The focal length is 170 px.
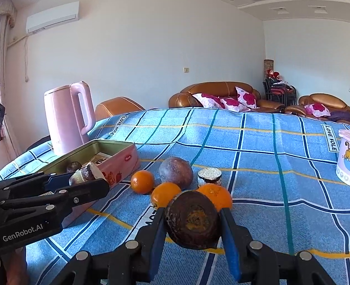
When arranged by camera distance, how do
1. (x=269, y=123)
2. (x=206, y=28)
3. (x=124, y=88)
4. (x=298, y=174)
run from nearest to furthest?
(x=298, y=174) → (x=269, y=123) → (x=124, y=88) → (x=206, y=28)

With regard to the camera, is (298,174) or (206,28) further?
(206,28)

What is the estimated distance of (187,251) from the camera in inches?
5.51

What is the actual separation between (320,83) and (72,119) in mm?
4313

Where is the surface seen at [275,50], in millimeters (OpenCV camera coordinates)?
(2448, -2485, 3401)

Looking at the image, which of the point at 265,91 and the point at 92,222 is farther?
the point at 265,91

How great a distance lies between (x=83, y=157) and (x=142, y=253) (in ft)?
1.184

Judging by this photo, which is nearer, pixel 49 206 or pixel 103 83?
pixel 49 206

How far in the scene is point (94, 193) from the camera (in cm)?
13.6

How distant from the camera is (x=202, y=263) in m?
0.125

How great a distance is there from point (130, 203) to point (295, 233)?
0.209 m

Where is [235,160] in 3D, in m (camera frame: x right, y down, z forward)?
(0.110, 0.032, 0.296)

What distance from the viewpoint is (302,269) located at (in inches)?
1.55

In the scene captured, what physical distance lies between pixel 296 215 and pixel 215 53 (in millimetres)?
3430

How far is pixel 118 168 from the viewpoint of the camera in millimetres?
275

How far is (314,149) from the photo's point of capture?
28.5 cm

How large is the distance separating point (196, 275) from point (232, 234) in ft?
0.254

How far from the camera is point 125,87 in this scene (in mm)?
2358

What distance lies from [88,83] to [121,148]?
220.3 centimetres

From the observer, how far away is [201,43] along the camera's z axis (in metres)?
2.778

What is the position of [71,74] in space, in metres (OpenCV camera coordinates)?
(-1.426, -0.970, 1.905)

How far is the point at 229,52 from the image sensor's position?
311.8cm

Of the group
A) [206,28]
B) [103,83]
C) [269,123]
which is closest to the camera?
[269,123]
